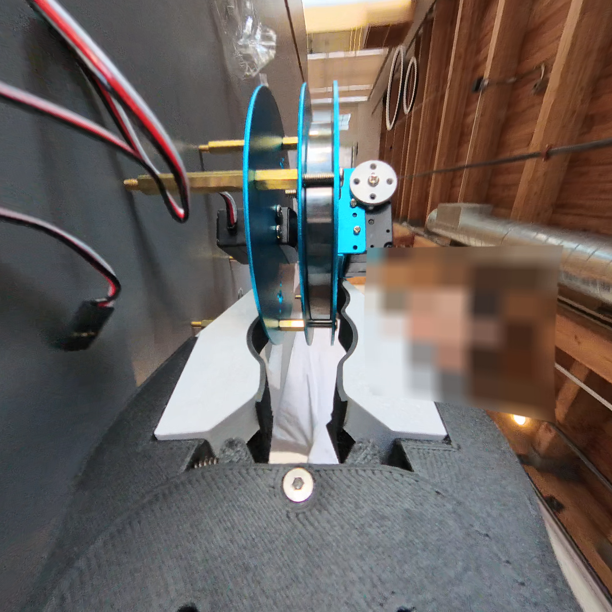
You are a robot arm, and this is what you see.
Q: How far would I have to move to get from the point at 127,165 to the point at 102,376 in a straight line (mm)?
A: 74 mm
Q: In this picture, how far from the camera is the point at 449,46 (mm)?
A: 4727 mm
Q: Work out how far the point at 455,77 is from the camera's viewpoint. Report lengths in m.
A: 4.010 m
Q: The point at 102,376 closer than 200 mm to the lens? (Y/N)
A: Y
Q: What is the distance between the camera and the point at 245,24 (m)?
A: 0.213 m
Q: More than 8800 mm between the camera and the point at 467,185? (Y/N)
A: N
